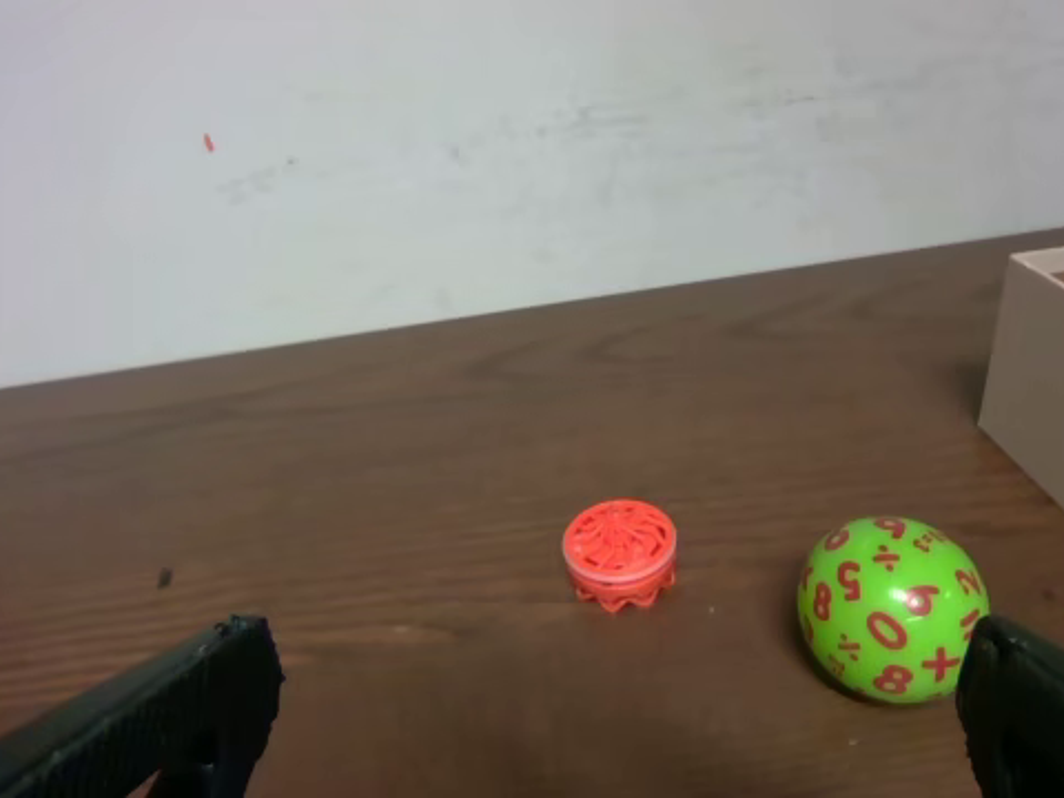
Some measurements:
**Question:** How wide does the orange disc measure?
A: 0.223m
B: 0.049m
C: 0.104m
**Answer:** B

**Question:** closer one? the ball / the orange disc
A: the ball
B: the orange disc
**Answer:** A

